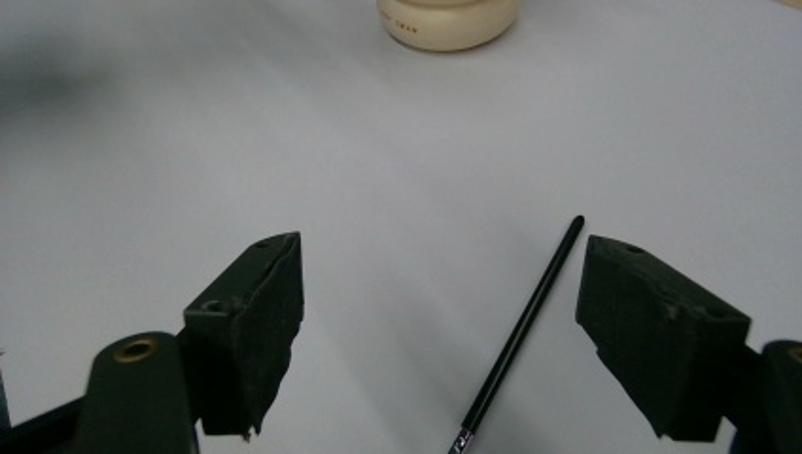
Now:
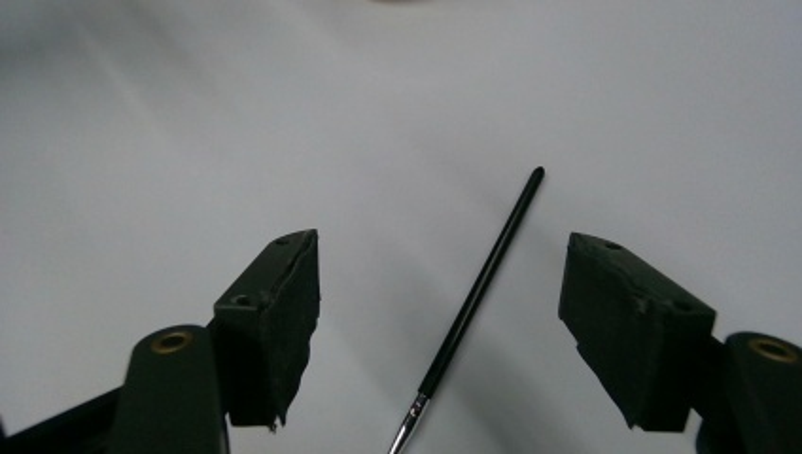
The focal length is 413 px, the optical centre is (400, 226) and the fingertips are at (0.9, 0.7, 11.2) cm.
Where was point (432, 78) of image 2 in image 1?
[474, 127]
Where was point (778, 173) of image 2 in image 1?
out of view
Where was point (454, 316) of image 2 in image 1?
[495, 358]
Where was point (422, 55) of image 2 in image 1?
[465, 106]
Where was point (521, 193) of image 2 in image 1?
[562, 240]
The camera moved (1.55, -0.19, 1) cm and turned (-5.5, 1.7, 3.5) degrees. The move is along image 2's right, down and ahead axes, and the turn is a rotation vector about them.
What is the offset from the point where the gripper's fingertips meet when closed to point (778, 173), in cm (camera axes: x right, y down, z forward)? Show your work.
Same point in image 1: out of view, so can't triangulate
Estimated depth ≈ 17.8 cm
Right of the camera ≈ 16.5 cm
Down from the camera ≈ -2.3 cm
From the fingertips = (right, down, depth) − fingertips = (16.5, -2.3, 17.8) − (0.9, 0.7, 11.2) = (15.6, -3.0, 6.6) cm
Between the fingers? no
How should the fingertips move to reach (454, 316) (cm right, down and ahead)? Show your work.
Same point in image 1: (495, 358)
Lens distortion: small
Corrected for the turn = (495, 358) rotated by (5.5, -1.7, -3.5) degrees = (486, 309)
Shift in x = 486 − 454 = 32 px
Pixels from centre = 486 − 400 = 86 px
Depth = (focal length × move right − pixels from centre × move ahead) / shift = (413 × 1.55 − 86 × 1) / 32 = (640.15 − 86) / 32 = 554.15 / 32 = 17.3 cm
Right of the camera = (x − centre x) × depth / focal length = (454 − 400) × 17.3 / 413 = 2.3 cm
Down from the camera = (y − centre y) × depth / focal length = (316 − 226) × 17.3 / 413 = 3.8 cm
From the fingertips = (right, down, depth) − fingertips = (2.3, 3.8, 17.3) − (0.9, 0.7, 11.2) = (1.4, 3.1, 6.1) cm
Between the fingers? no
